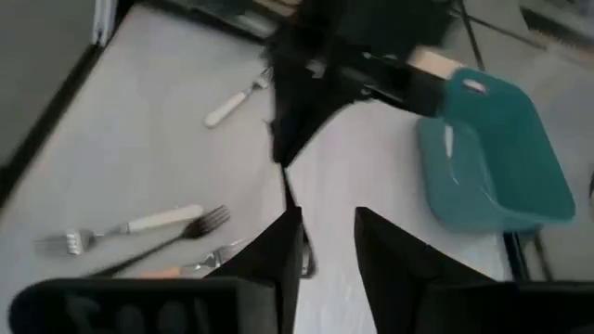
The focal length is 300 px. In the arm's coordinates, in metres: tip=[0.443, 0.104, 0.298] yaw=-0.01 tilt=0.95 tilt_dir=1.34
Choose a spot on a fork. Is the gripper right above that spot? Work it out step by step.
Fork: pixel (211, 221)
Where the gripper would land: (234, 311)
Gap right in the image: about -0.043 m
Gap up in the image: about 0.103 m
Image right, in the arm's axes = (cos(yaw), sin(yaw)) = (cos(-0.01), sin(-0.01)) = (1.000, -0.010)
Image up, in the arm's axes = (-sin(yaw), cos(yaw)) = (0.010, 1.000)
Move = gap right * image right + gap up * image up = -0.043 * (1.000, -0.010) + 0.103 * (0.010, 1.000) = (-0.042, 0.103) m
Goal = tip + move = (0.443, 0.104) + (-0.042, 0.103) = (0.401, 0.207) m
Distance to move = sqrt((-0.042)^2 + 0.103^2) = 0.111 m
Lined up (within 0.02 m)? 0.111 >= 0.02, so no
